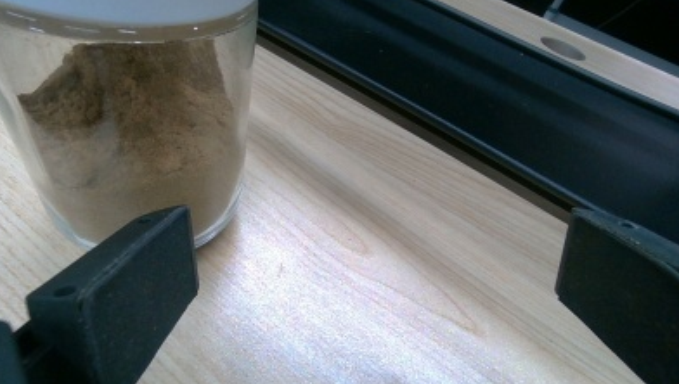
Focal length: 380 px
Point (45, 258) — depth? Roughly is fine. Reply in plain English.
It's 4 in away.
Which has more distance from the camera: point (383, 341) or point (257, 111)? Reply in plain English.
It's point (257, 111).
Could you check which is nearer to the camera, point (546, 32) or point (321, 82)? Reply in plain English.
The nearer one is point (321, 82).
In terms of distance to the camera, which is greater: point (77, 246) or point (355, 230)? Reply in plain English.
Point (355, 230) is deeper.
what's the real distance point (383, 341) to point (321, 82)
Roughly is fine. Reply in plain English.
My estimate is 6 in.
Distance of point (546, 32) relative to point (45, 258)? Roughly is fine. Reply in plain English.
roughly 19 in
